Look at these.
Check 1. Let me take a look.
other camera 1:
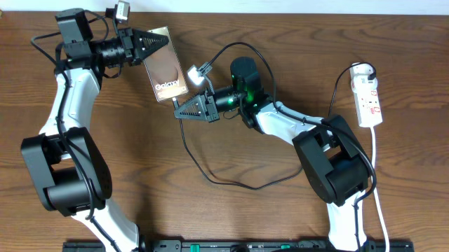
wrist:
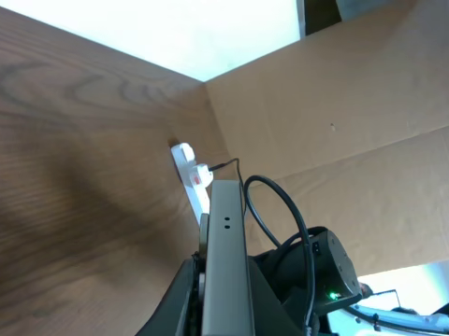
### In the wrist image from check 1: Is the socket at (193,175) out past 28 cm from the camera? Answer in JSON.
{"result": true}

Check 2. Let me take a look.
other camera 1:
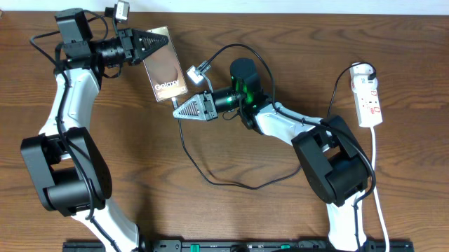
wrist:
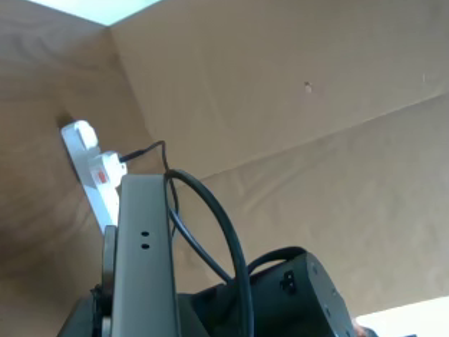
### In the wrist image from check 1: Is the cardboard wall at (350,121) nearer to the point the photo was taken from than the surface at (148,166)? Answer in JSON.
{"result": false}

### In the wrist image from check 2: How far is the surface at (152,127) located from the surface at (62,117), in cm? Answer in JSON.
{"result_cm": 39.7}

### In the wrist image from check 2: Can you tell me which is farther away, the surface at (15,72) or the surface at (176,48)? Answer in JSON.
{"result": "surface at (176,48)"}

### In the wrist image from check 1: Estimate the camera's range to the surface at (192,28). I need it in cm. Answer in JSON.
{"result_cm": 63.4}

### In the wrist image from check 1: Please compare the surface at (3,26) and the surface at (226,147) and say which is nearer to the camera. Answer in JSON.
{"result": "surface at (3,26)"}

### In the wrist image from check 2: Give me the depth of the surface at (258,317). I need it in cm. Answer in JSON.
{"result_cm": 25.5}

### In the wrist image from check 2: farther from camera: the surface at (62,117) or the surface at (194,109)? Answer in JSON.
{"result": "surface at (194,109)"}

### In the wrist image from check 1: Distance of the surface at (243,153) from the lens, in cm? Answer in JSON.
{"result_cm": 106.4}

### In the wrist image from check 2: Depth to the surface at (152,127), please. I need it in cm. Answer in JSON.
{"result_cm": 105.9}

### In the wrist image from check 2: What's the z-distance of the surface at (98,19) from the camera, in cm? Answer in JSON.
{"result_cm": 96.5}

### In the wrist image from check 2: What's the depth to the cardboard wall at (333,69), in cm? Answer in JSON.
{"result_cm": 100.3}

